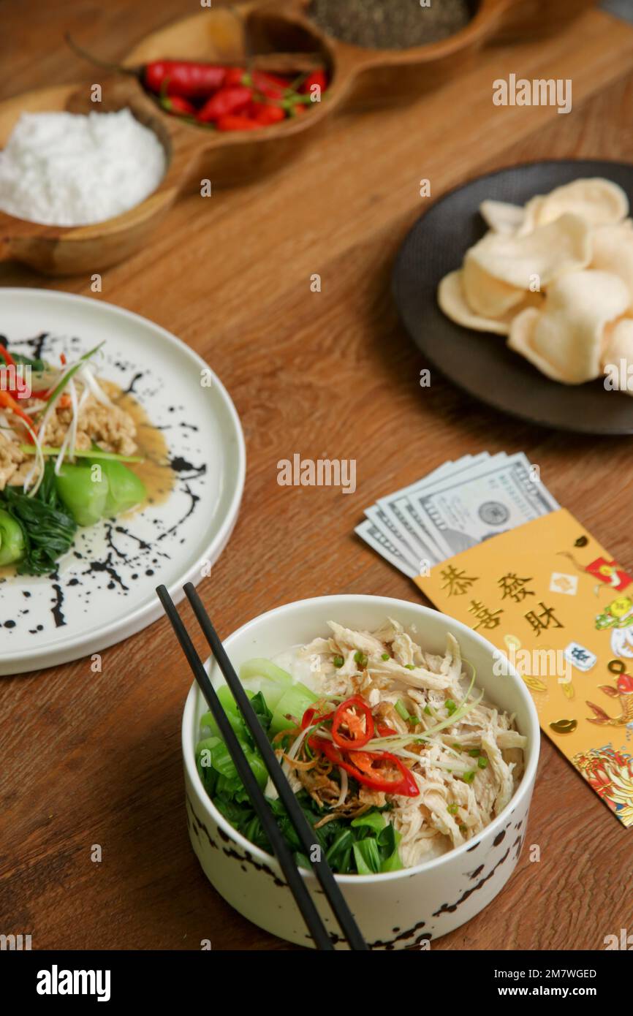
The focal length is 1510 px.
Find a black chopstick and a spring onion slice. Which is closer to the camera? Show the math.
Black chopstick: pixel (278, 778), depth ≈ 59.7 cm
Spring onion slice: pixel (85, 453), depth ≈ 76.2 cm
Depths: 59.7 < 76.2
Closer: black chopstick
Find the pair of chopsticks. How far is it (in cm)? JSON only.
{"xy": [273, 771], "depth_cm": 59.9}
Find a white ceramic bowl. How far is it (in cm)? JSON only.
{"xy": [371, 894], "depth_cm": 58.6}
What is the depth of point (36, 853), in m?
0.666
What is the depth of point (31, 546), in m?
0.742
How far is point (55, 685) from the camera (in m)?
0.722
